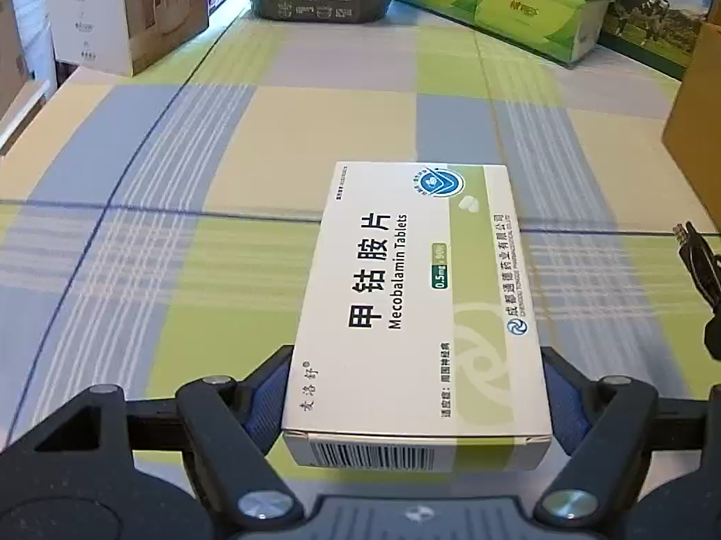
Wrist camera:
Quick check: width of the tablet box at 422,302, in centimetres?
Approximately 7 centimetres.
